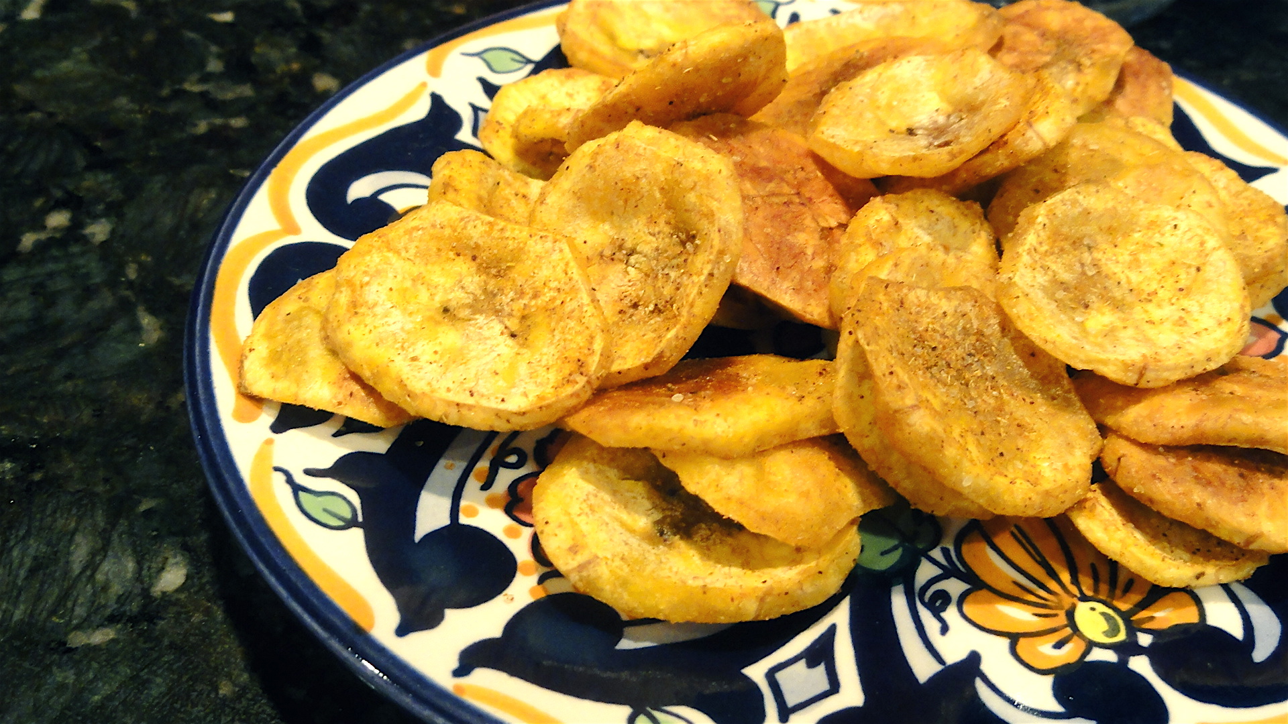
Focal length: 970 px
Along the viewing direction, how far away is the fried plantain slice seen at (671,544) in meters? Approx. 0.130m
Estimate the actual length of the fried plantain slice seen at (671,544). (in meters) Approx. 0.042m
